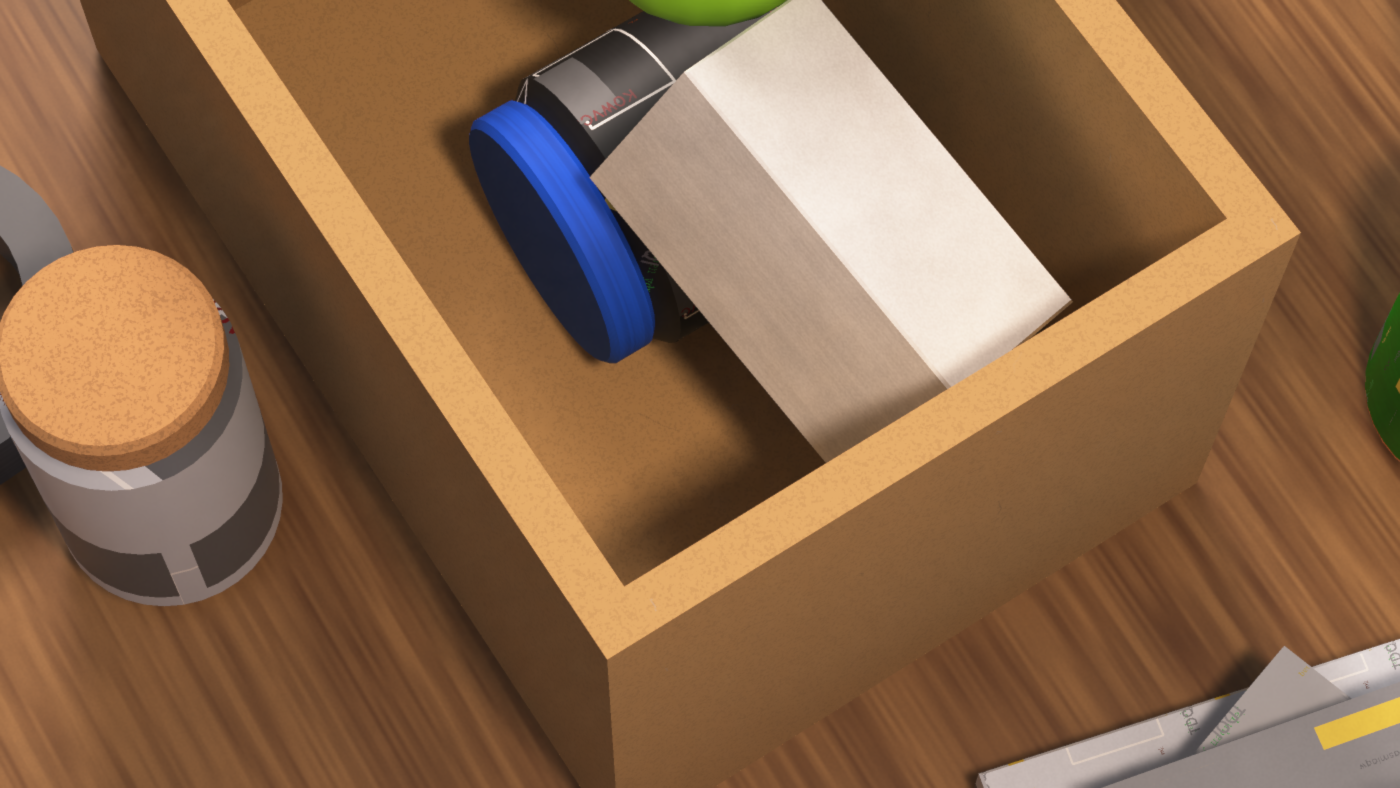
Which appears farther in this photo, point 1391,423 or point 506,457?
point 1391,423

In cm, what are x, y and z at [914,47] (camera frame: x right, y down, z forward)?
(6.1, -9.9, 91.9)

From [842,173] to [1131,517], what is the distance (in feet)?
0.554

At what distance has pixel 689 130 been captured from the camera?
0.821 meters

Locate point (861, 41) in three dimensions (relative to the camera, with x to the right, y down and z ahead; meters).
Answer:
(0.048, -0.105, 0.957)

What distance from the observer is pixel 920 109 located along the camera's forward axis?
94.2cm

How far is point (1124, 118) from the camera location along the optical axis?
81.0 cm

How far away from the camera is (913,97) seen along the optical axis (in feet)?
3.091

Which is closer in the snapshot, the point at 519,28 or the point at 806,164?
the point at 806,164

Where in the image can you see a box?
[825, 229]

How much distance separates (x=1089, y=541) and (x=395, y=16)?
0.270 m

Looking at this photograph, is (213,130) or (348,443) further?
(348,443)

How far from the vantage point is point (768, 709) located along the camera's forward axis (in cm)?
86.8

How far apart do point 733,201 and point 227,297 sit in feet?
0.671

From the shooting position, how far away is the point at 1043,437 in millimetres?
803

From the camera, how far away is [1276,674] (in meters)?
0.872

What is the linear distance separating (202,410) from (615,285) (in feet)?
0.413

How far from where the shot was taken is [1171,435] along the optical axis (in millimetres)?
877
